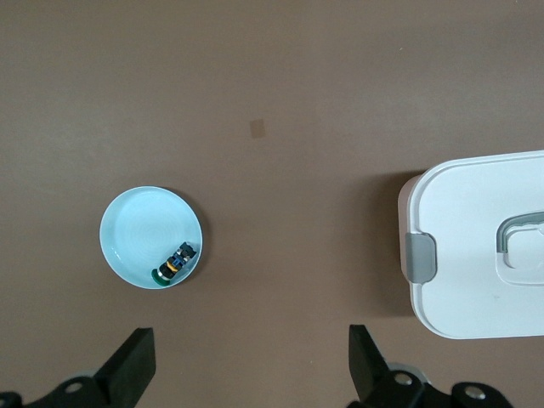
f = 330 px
### Estimate how far from the lens the point at (201, 189) is.
Options: 104 millimetres | 579 millimetres | 327 millimetres | 184 millimetres
579 millimetres

### How far would I have to move to get from the point at (157, 132) to the point at (201, 189) in a straight line?
Options: 1265 millimetres | 268 millimetres | 124 millimetres | 583 millimetres
124 millimetres

### distance from the point at (525, 41) to the point at (523, 36)?
8 millimetres.

### What depth would a depth sensor at the camera report for the point at (343, 152)?
Options: 828 millimetres | 557 millimetres
557 millimetres

### Need depth of the point at (291, 285) from the camera.
Options: 591 millimetres | 1519 millimetres | 2434 millimetres | 948 millimetres
591 millimetres

### What's the camera's distance to the point at (523, 36)?
Options: 217 millimetres | 518 millimetres | 802 millimetres | 335 millimetres
518 millimetres

### I'd like to know the distance between the point at (343, 152) and the point at (37, 82).
Options: 547 millimetres | 845 millimetres
547 millimetres

